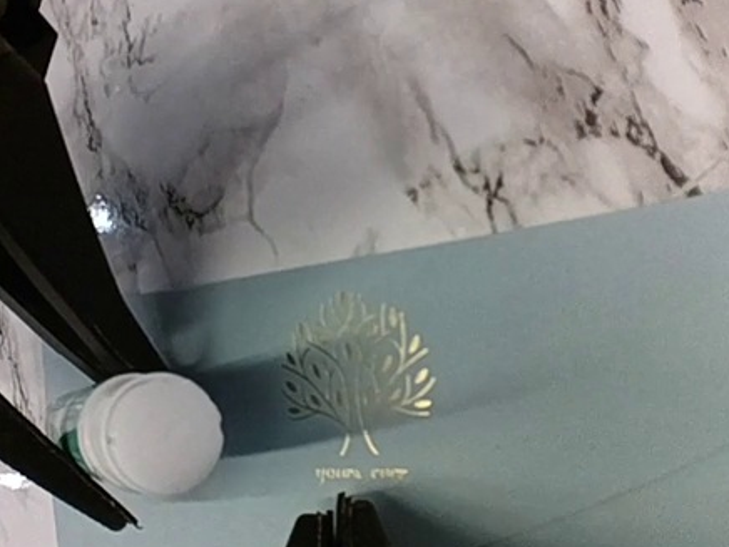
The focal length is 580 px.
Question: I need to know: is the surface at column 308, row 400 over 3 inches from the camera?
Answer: yes

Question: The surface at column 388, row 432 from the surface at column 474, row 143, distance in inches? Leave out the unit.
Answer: 2.0

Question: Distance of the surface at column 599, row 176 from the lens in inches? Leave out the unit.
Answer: 3.3

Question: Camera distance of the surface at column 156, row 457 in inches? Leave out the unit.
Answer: 2.8

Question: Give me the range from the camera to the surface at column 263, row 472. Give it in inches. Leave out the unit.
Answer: 4.4

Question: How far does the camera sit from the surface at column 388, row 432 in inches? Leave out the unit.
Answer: 3.9

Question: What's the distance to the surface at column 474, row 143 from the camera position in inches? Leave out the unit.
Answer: 3.8

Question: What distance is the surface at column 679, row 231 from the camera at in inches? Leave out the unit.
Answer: 3.1

